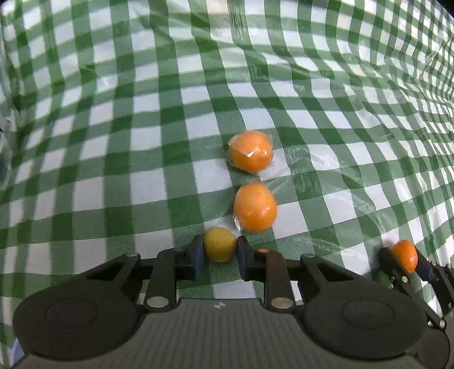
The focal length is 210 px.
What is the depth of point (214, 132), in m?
0.21
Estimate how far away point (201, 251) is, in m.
0.13
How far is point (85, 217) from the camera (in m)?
0.16
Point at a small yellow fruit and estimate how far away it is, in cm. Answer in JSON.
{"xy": [219, 247], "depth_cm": 13.6}
